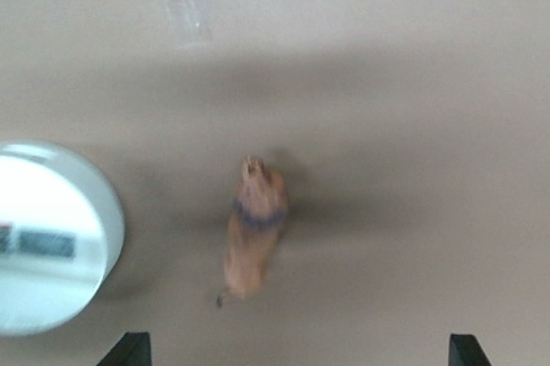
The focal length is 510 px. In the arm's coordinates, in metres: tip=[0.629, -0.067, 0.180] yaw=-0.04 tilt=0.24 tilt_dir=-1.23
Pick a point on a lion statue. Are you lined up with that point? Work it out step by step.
Lion statue: at (254, 229)
Where the gripper would land: (292, 162)
Gap right in the image ≈ -0.023 m
Gap up in the image ≈ -0.016 m
Image right, in the arm's axes = (cos(yaw), sin(yaw)) = (cos(-0.04), sin(-0.04)) = (0.999, -0.040)
Image up, in the arm's axes = (-sin(yaw), cos(yaw)) = (0.040, 0.999)
Move = gap right * image right + gap up * image up = -0.023 * (0.999, -0.040) + (-0.016) * (0.040, 0.999) = (-0.024, -0.015) m
New position = tip + move = (0.629, -0.067) + (-0.024, -0.015) = (0.605, -0.082) m
Distance to move = sqrt((-0.024)^2 + (-0.015)^2) = 0.028 m
Lined up (within 0.02 m)? 0.028 >= 0.02, so no
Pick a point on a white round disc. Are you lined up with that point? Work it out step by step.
White round disc: at (16, 237)
Where the gripper would land: (292, 162)
Gap right in the image ≈ -0.171 m
Gap up in the image ≈ -0.029 m
Image right, in the arm's axes = (cos(yaw), sin(yaw)) = (cos(-0.04), sin(-0.04)) = (0.999, -0.040)
Image up, in the arm's axes = (-sin(yaw), cos(yaw)) = (0.040, 0.999)
Move = gap right * image right + gap up * image up = -0.171 * (0.999, -0.040) + (-0.029) * (0.040, 0.999) = (-0.172, -0.022) m
New position = tip + move = (0.629, -0.067) + (-0.172, -0.022) = (0.457, -0.089) m
Distance to move = sqrt((-0.172)^2 + (-0.022)^2) = 0.173 m
Lined up (within 0.02 m)? 0.173 >= 0.02, so no
